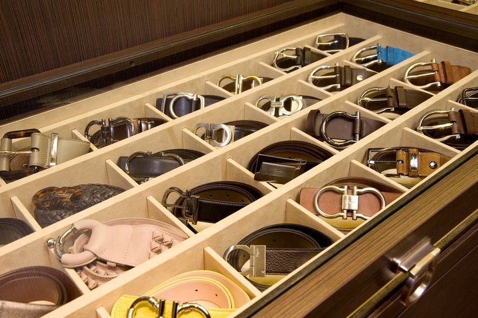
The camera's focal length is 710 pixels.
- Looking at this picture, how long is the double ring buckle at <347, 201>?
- 74mm.
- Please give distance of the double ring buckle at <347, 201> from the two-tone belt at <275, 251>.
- 105mm.
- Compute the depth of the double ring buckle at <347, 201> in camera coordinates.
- 739mm.
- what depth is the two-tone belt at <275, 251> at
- 686mm.
